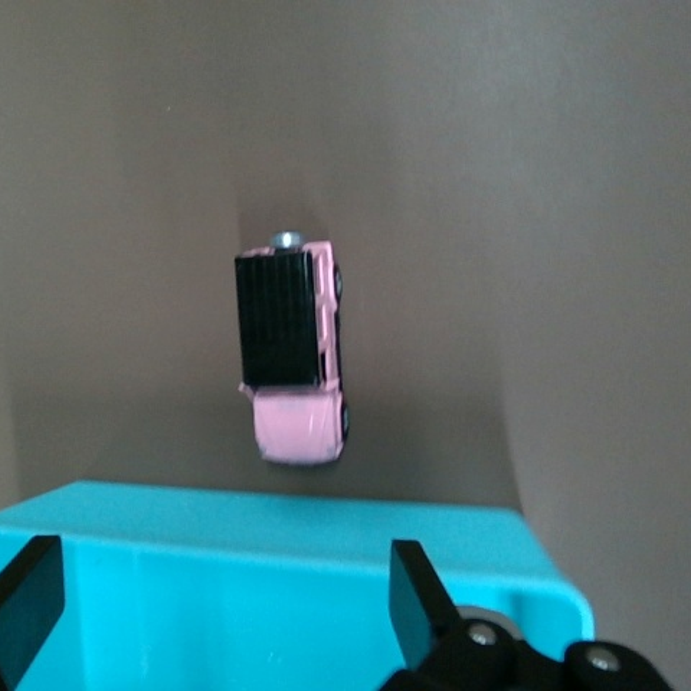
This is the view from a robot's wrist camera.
the pink jeep toy major axis length: 13.0 centimeters
the pink jeep toy span across: 5.1 centimeters
the pink jeep toy depth from viewpoint: 28.5 centimeters
